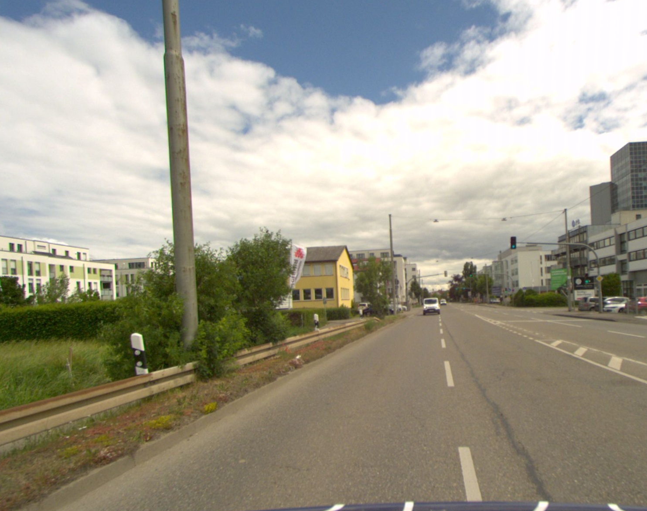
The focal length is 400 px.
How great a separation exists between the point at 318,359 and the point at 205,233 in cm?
441

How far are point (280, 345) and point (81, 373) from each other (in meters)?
7.26

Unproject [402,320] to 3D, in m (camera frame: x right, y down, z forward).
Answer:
(6.71, 5.43, 32.39)

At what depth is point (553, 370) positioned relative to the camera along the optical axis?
7771 mm

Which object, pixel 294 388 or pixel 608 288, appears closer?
pixel 294 388

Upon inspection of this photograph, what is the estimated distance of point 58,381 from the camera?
12.9 m

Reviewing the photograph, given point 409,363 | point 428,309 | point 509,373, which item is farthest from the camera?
point 428,309

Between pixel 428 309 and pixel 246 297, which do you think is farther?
pixel 428 309

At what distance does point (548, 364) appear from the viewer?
8451 millimetres

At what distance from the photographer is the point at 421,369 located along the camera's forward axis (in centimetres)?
909

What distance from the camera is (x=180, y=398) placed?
6440 mm

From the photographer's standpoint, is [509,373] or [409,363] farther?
[409,363]

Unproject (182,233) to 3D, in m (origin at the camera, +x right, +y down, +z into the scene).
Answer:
(-2.17, -0.30, 7.16)

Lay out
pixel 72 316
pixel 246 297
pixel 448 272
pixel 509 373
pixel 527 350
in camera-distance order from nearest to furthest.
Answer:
pixel 509 373 → pixel 246 297 → pixel 527 350 → pixel 72 316 → pixel 448 272

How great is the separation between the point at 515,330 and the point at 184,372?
52.7ft

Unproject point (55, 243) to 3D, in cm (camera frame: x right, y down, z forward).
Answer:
(-4743, -128, 8628)

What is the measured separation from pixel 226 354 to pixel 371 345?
861 cm

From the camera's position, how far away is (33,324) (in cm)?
3913

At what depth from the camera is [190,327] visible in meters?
7.01

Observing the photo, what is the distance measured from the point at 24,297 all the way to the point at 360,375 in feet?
236

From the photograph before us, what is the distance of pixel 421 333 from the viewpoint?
62.2ft

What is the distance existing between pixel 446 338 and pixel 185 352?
11.7 m

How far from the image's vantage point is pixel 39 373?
1410cm
